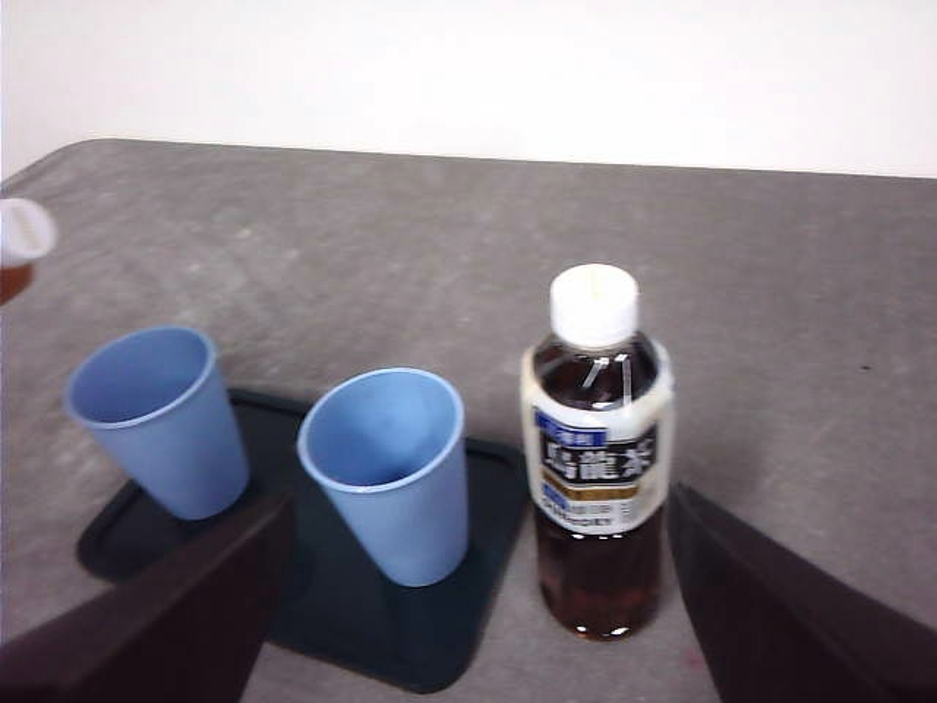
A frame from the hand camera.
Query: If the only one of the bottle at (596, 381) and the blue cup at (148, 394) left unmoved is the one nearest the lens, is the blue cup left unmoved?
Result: No
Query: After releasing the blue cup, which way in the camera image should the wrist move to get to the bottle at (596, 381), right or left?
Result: Right
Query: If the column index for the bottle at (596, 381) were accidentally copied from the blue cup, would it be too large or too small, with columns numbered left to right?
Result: Too small
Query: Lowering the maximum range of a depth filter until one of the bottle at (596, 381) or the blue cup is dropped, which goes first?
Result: The blue cup
